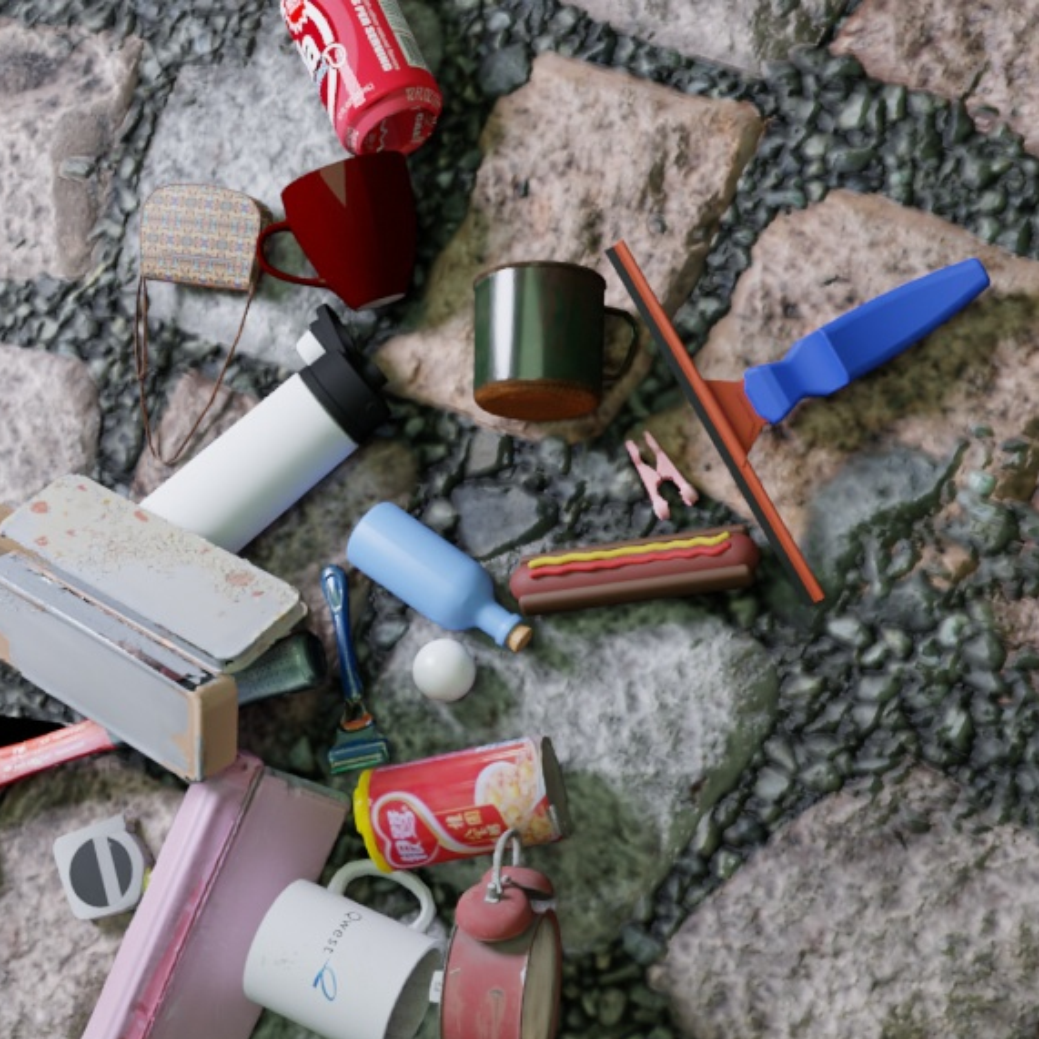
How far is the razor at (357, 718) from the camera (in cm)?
110.3
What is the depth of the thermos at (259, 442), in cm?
112.9
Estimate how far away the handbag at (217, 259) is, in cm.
117.7
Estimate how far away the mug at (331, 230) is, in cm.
111.5
